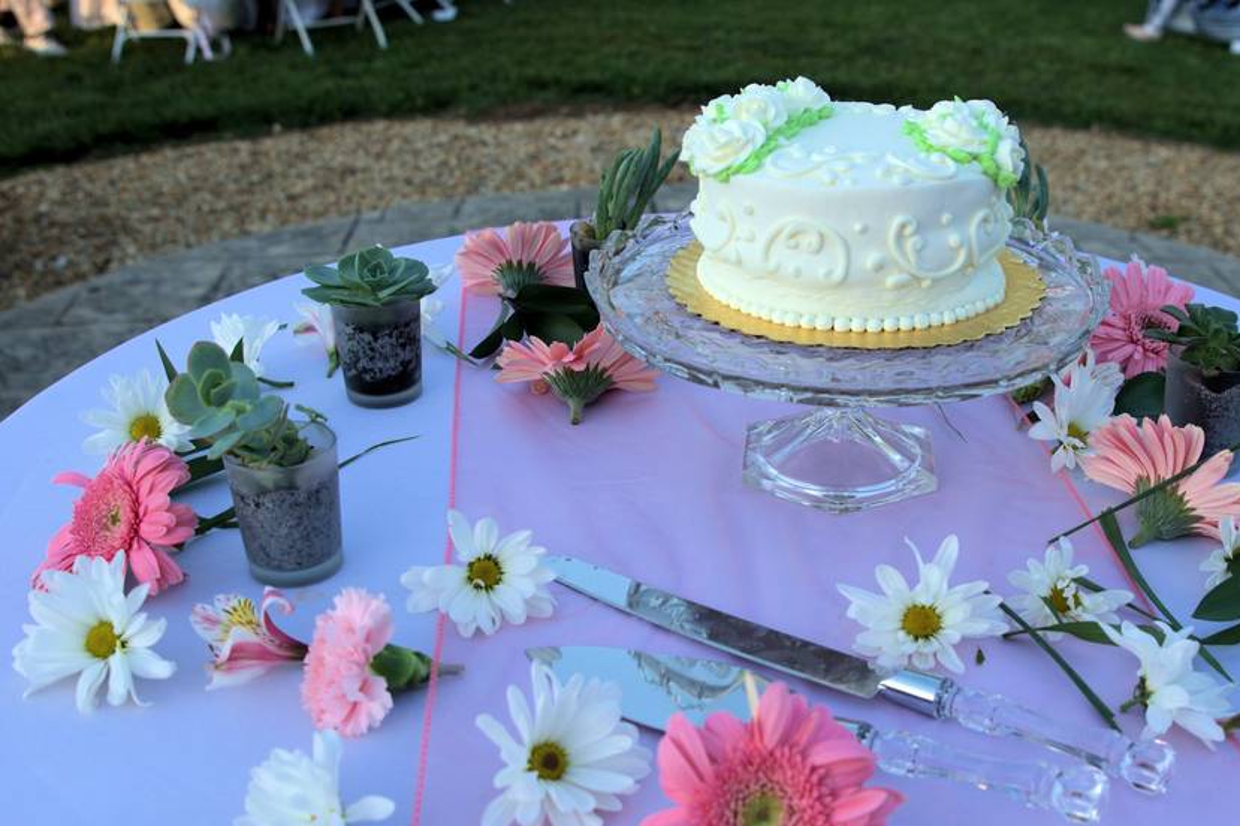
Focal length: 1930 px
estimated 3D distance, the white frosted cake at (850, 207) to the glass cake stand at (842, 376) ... 9.9 centimeters.
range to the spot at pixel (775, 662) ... 90.3 centimeters.
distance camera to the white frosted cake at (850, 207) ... 101.3 centimeters.
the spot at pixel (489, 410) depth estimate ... 113.8 centimeters.
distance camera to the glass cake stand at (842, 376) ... 97.4 centimeters.
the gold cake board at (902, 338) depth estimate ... 104.0 centimeters.
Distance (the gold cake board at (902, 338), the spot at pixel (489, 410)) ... 25.6 centimeters.
